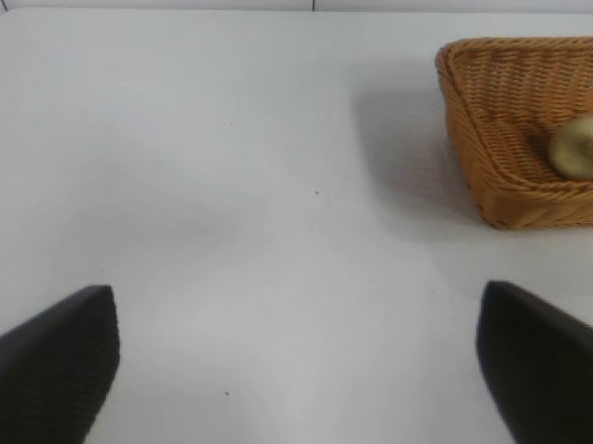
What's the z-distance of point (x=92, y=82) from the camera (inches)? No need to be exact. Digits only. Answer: 22
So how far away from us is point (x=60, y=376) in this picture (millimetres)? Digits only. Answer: 98
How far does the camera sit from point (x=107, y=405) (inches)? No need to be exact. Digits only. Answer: 14
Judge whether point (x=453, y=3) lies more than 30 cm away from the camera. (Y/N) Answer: Y
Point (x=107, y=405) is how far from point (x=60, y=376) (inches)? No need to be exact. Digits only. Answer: 11
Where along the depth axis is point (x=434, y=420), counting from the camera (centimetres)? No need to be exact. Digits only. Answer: 36
